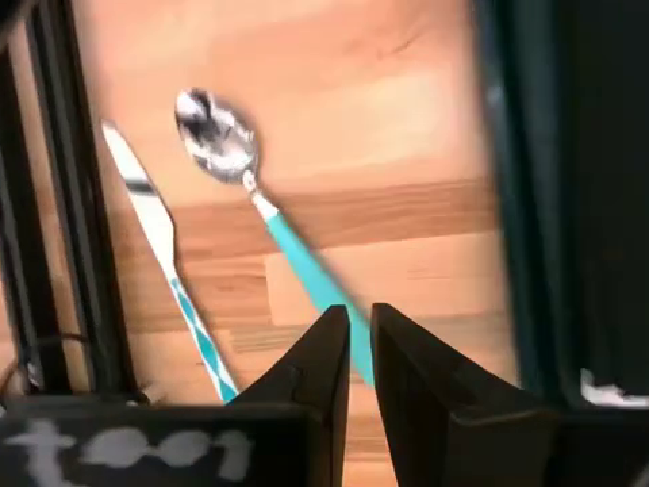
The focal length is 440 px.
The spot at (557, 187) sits 218mm from the camera.
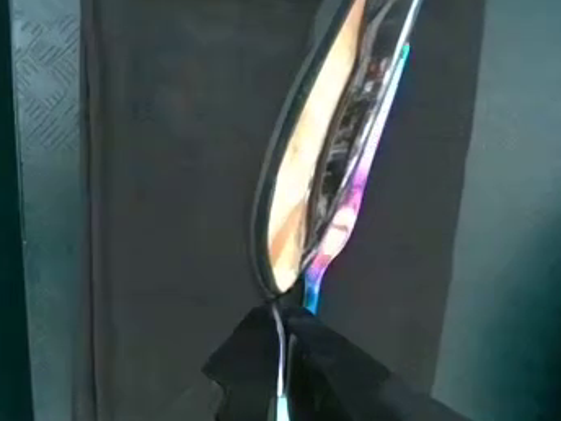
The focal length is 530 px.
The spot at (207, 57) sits 150mm from the camera.
